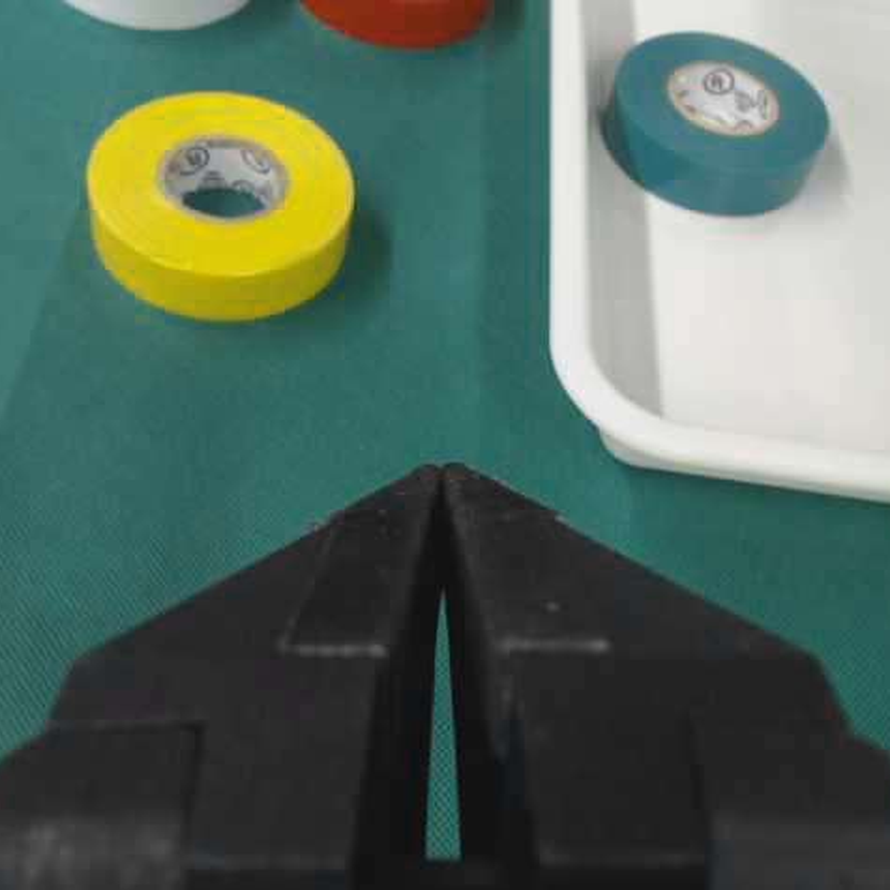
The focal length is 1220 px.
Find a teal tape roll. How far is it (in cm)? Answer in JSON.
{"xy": [711, 120], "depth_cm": 38.3}
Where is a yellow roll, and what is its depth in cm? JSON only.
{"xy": [186, 261], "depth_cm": 31.7}
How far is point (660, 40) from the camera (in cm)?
40.2
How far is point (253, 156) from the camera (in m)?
0.344
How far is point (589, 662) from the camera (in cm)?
8.4
